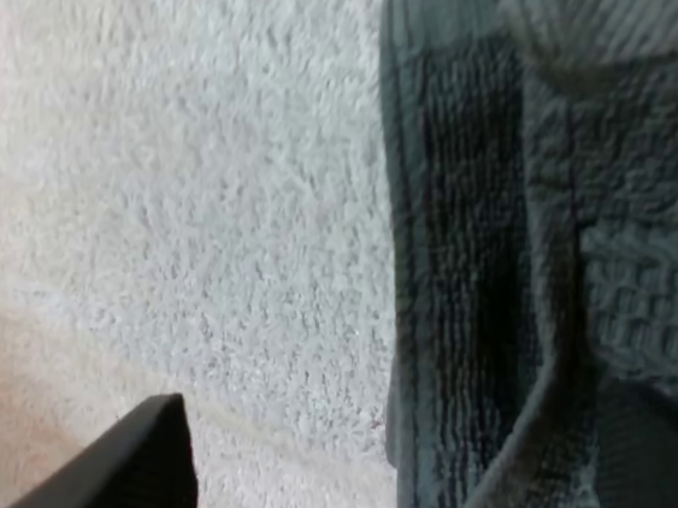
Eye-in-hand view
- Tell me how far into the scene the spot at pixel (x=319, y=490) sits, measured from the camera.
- 219 millimeters
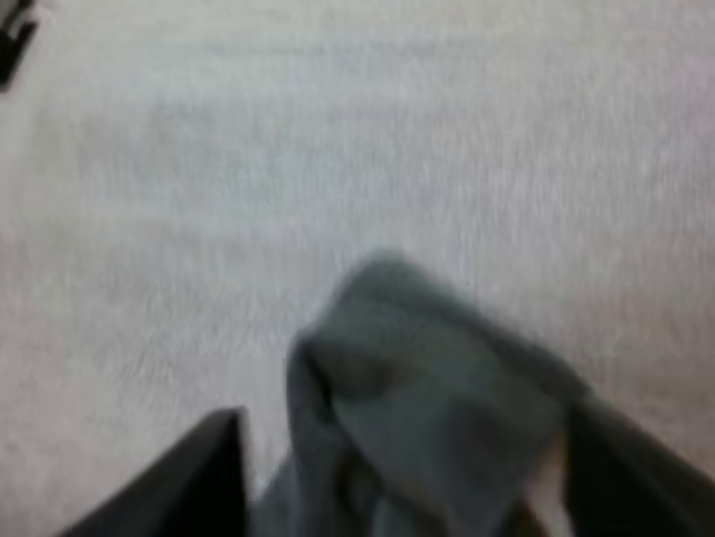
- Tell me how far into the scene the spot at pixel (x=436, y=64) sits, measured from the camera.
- 417 millimeters
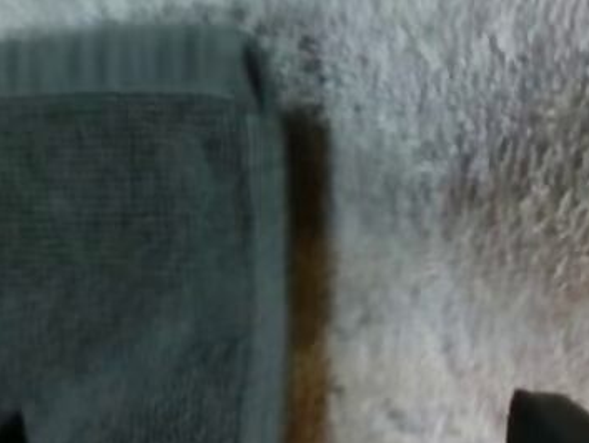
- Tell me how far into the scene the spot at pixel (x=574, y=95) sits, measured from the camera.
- 185 millimeters
